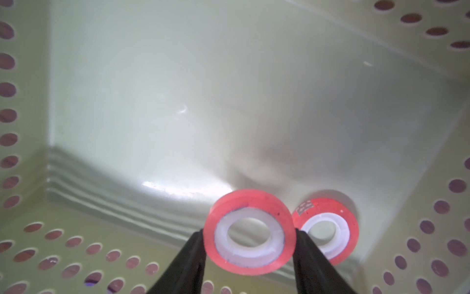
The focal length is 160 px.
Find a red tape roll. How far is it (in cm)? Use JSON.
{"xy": [240, 259], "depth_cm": 8.9}
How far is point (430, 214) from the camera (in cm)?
11.2
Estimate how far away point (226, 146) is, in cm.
12.2
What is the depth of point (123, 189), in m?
0.130
